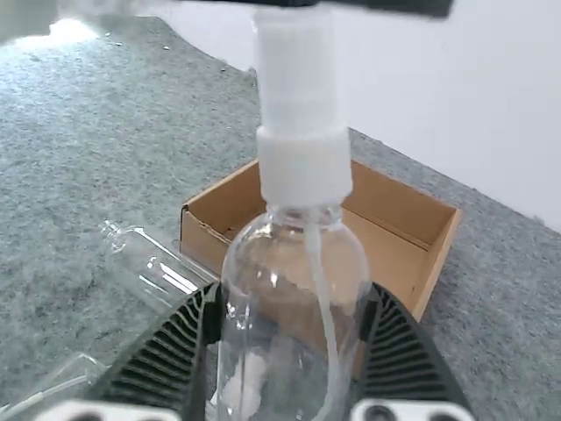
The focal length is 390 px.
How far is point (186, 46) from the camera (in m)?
0.625
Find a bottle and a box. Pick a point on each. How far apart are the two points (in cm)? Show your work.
Bottle: at (160, 275), depth ≈ 25.2 cm
Box: at (404, 228), depth ≈ 34.5 cm
Gap across the image ≈ 18.4 cm
Depth gap = 34.5 − 25.2 = 9.3 cm
Total distance = √(gap across the image² + depth gap²) = √(18.4² + 9.3²) = 20.6 cm
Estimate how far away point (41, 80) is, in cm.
44.5
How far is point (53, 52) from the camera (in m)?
0.507
